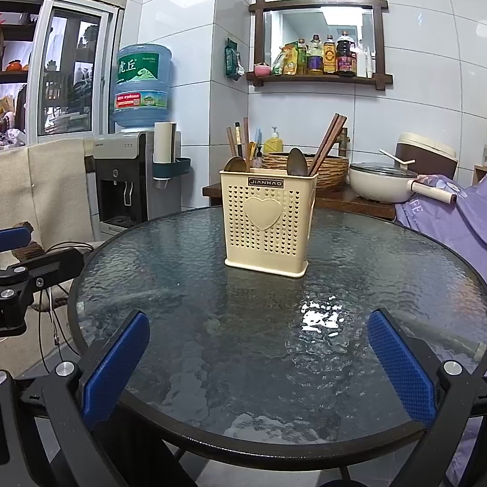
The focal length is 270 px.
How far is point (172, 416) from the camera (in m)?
0.181
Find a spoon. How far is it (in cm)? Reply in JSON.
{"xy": [296, 158], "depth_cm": 40.1}
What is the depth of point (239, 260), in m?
0.448
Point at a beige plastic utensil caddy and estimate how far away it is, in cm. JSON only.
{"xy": [269, 207], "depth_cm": 39.6}
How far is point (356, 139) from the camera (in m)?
1.292
